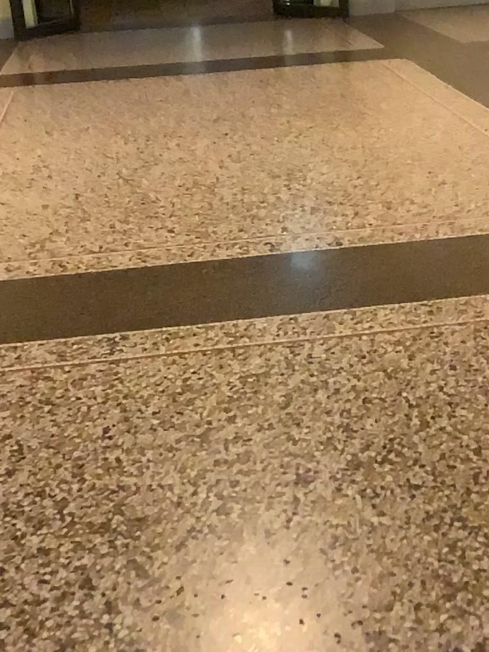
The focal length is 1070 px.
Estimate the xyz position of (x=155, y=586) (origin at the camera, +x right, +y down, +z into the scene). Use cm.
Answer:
(-16, 47, 194)

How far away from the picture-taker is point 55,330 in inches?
121

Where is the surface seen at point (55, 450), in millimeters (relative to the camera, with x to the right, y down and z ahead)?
(-427, 280, 2429)

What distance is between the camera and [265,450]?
2366mm

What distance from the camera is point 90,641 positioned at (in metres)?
1.81

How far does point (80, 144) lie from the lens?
16.0ft

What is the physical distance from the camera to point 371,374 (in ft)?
8.76

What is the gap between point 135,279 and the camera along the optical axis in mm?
3365

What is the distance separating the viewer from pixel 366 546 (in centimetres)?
201

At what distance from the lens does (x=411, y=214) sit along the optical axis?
3829 mm

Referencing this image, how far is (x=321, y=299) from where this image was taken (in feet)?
10.3
